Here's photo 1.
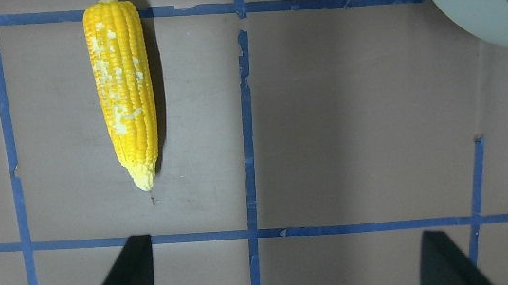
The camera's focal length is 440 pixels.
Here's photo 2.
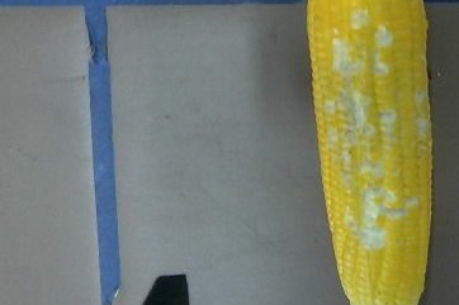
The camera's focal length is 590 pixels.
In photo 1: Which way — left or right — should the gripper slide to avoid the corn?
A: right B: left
A: right
